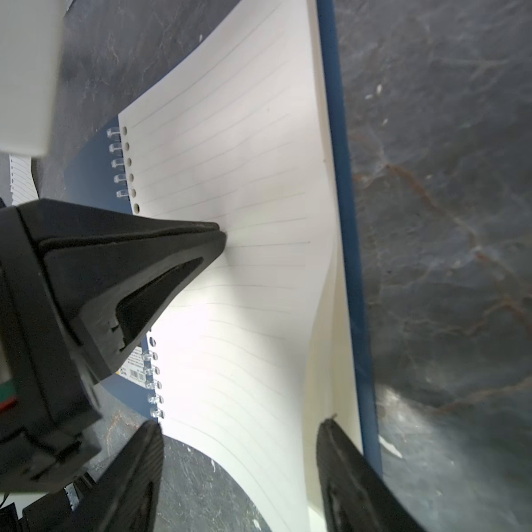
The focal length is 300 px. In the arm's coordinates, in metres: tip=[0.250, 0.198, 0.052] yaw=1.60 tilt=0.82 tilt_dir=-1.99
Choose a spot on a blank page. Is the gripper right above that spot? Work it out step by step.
Blank page: pixel (223, 134)
Where the gripper would land: (312, 383)
Error right in the image ≈ -0.051 m
Error up in the image ≈ 0.102 m
Image right, in the arm's axes = (cos(yaw), sin(yaw)) = (cos(1.60), sin(1.60)) = (-0.029, 1.000)
Image up, in the arm's axes = (-sin(yaw), cos(yaw)) = (-1.000, -0.029)
Move = error right × image right + error up × image up = -0.051 × (-0.029, 1.000) + 0.102 × (-1.000, -0.029) = (-0.101, -0.054) m
Target = tip + move = (0.250, 0.198) + (-0.101, -0.054) = (0.149, 0.144) m
Distance to move = √((-0.101)² + (-0.054)²) = 0.115 m
Lined up (within 0.02 m)? 0.115 ≥ 0.02, so no
